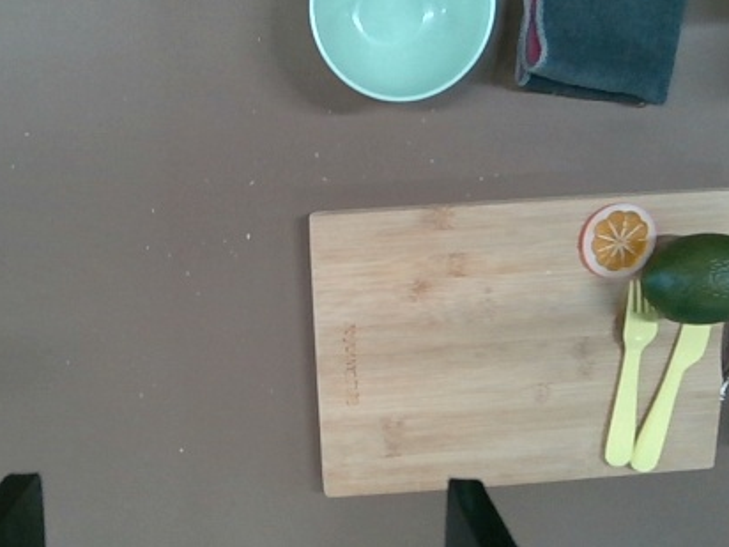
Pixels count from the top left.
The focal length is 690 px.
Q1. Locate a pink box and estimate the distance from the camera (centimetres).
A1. No pink box in view.

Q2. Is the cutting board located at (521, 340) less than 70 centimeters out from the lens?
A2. Yep.

